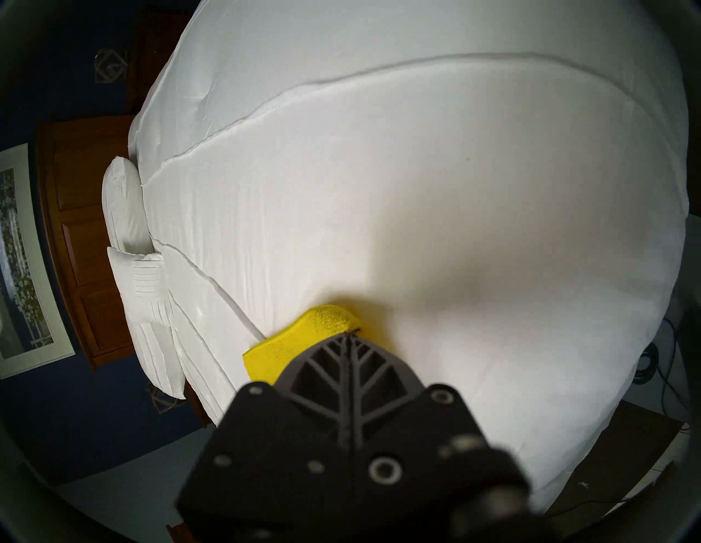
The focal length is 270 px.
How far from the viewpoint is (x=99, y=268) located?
1490 mm

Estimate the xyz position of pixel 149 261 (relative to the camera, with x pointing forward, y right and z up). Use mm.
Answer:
(980, -782, 17)

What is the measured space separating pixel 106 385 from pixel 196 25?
96.23 inches

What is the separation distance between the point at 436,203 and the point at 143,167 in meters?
1.14

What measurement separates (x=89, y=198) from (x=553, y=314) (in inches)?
84.06

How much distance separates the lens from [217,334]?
1.681 feet

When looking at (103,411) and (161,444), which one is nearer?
(103,411)

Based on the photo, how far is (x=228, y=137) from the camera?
25.7 centimetres

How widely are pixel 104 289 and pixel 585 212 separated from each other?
7.356 feet

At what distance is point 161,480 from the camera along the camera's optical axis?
1.78 metres

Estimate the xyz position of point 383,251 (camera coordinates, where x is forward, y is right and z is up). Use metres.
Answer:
(0.132, 0.018, 0.007)

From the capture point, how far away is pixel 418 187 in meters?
0.11

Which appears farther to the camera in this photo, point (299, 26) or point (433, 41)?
point (299, 26)

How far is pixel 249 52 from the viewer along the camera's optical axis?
0.21 metres

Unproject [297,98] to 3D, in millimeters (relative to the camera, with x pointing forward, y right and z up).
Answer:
(159, -31, 105)

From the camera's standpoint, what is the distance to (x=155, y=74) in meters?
1.13

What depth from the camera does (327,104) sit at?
0.14 meters

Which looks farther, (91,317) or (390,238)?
(91,317)

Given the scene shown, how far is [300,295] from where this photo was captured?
0.20 meters

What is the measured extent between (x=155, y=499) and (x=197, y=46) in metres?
2.88

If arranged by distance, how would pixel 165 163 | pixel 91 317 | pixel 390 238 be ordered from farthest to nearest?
pixel 91 317
pixel 165 163
pixel 390 238

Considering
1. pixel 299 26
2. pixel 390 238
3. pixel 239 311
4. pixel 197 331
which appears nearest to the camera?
pixel 390 238

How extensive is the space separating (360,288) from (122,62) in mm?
2024
